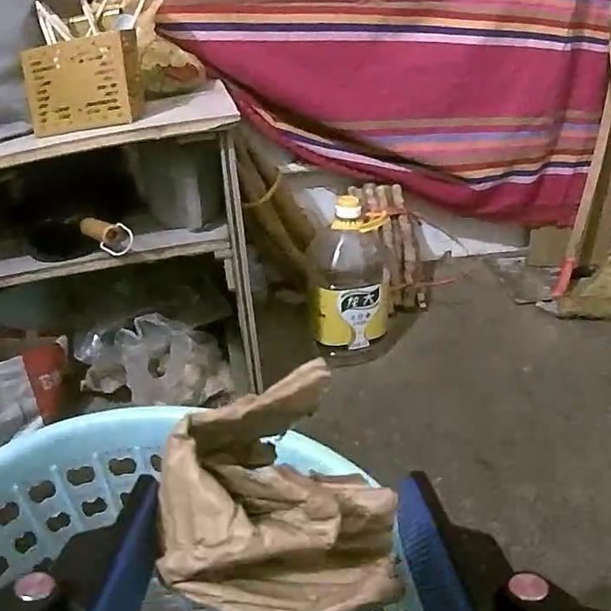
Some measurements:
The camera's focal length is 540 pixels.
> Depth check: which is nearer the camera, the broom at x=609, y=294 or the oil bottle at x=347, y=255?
The oil bottle.
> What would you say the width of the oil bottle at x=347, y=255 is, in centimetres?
15.1 cm.
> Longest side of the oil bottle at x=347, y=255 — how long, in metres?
0.321 m.
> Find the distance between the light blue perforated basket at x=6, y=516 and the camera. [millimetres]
247 mm.
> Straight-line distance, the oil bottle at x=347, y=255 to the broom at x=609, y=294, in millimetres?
733 mm.
